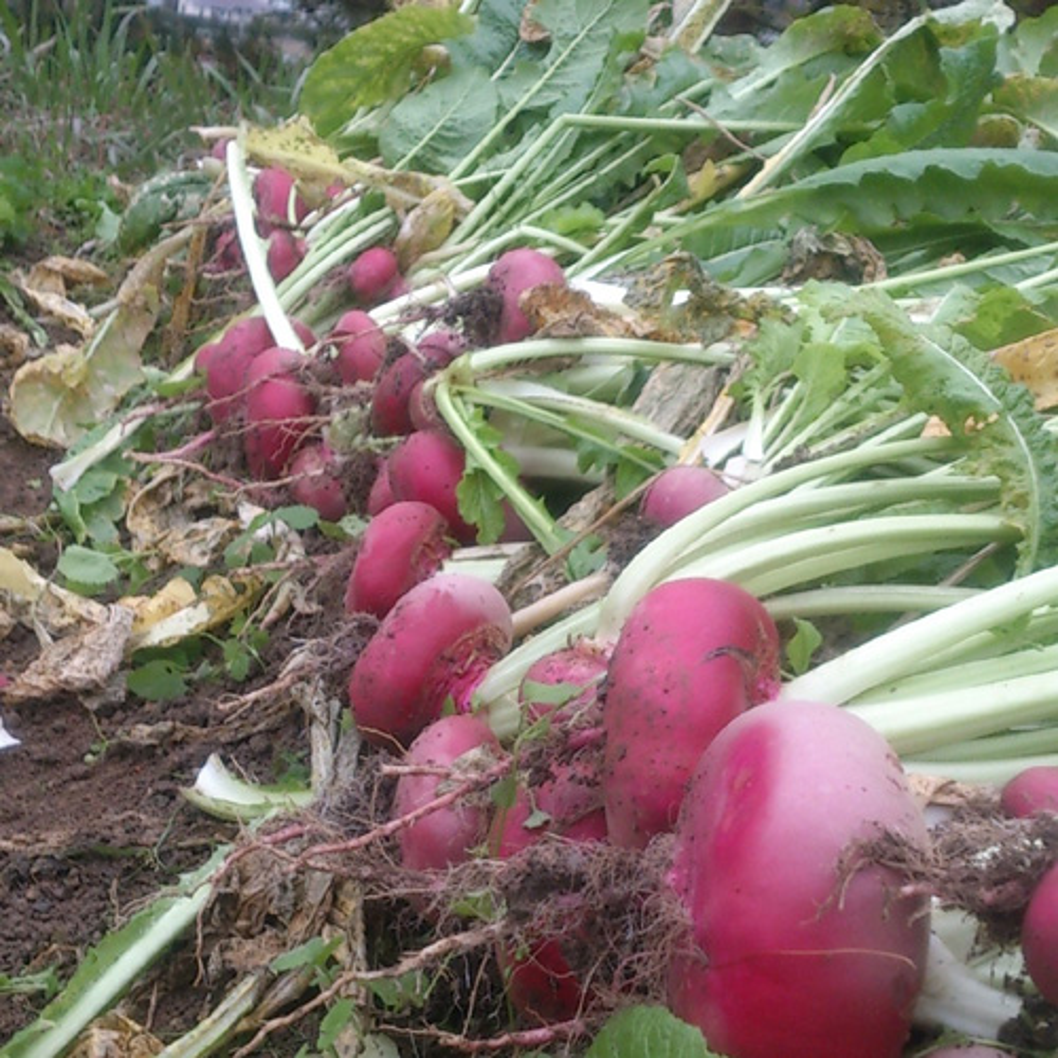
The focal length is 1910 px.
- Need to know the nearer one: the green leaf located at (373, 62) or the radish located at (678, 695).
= radish
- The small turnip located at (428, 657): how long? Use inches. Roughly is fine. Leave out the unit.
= 4
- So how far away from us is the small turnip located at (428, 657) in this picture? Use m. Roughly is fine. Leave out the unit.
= 0.95
